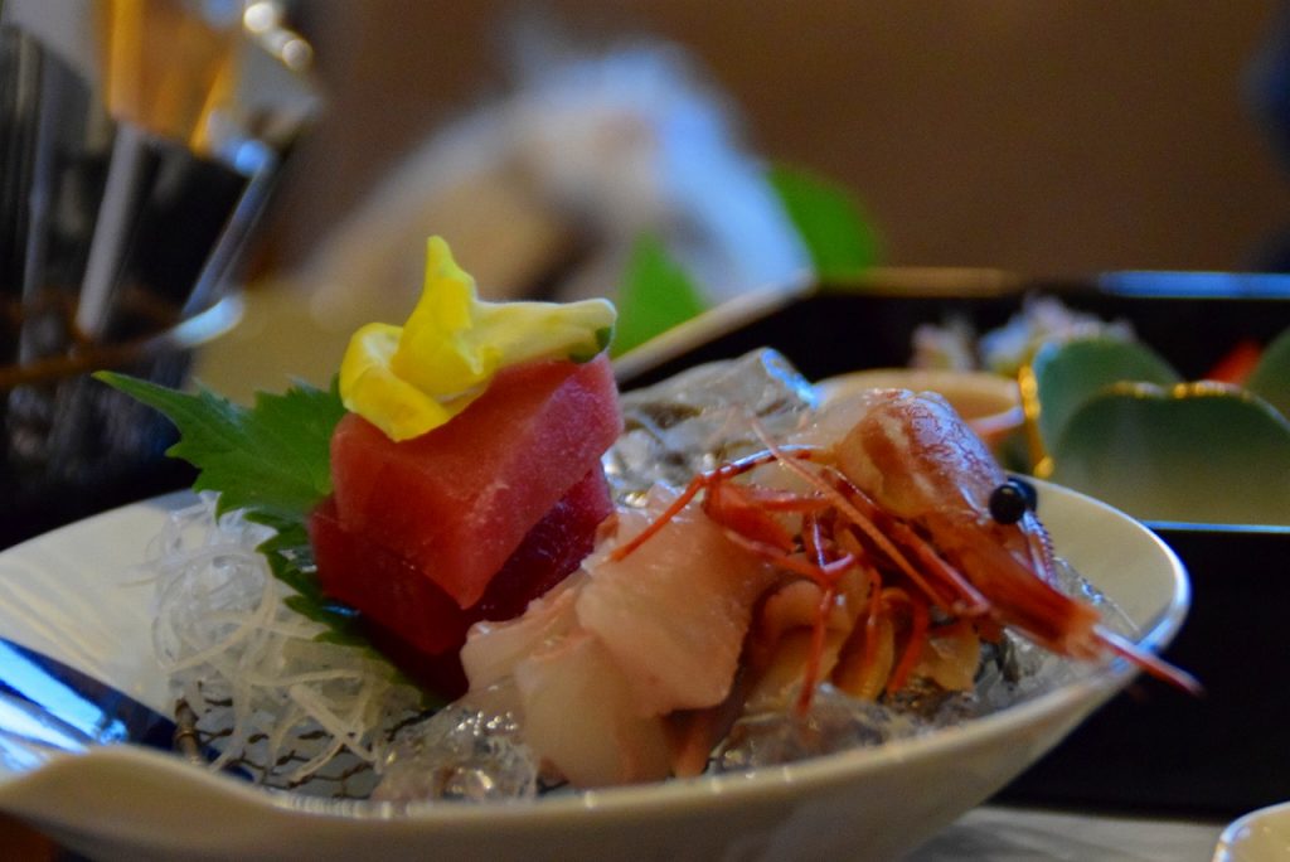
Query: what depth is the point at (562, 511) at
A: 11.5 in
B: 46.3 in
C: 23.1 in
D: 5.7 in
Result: A
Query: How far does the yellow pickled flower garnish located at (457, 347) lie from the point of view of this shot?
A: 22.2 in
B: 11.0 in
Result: B
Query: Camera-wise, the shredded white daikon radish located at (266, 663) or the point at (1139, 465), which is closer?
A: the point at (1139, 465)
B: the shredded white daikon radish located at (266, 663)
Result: B
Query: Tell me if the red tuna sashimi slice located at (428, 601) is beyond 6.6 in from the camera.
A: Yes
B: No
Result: A
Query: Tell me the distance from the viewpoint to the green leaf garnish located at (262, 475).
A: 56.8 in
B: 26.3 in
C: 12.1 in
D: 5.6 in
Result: C
